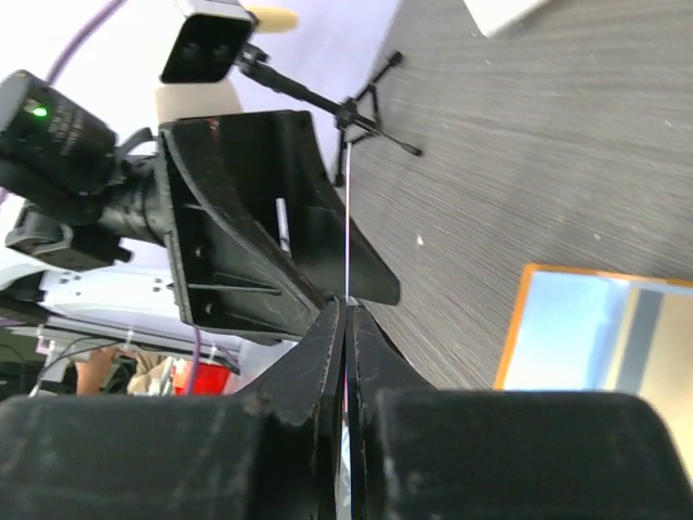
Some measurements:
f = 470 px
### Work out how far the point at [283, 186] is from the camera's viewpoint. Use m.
0.266

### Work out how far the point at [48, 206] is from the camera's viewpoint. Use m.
0.267

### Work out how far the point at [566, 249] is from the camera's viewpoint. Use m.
0.319

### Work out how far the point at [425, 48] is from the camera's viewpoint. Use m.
0.579

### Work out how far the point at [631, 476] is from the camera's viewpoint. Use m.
0.030

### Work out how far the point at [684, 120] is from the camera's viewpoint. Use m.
0.271

